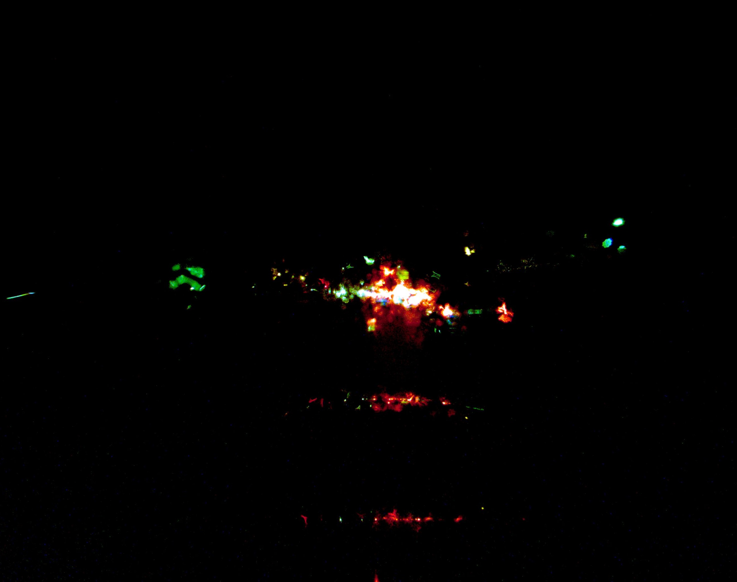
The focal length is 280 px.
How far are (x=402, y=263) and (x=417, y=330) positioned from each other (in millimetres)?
63459

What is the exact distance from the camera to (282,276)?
235 ft

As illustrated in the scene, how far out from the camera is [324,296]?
42969mm

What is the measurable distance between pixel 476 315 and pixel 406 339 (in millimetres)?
2473

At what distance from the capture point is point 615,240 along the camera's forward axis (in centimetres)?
1341

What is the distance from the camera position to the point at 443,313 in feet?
22.6

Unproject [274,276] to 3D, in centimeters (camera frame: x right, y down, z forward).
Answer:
(-2379, -309, 6637)

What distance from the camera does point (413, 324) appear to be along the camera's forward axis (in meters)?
11.8

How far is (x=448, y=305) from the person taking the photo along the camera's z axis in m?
6.85

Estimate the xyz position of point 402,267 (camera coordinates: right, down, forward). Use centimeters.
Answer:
(775, -582, 7320)

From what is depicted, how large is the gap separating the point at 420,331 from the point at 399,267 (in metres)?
64.0

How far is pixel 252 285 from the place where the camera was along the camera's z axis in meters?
51.8

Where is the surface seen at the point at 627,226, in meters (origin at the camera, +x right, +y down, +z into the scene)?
(11.89, -2.90, 12.90)

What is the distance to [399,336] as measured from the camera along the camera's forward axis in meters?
8.93

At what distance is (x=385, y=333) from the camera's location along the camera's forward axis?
941 cm
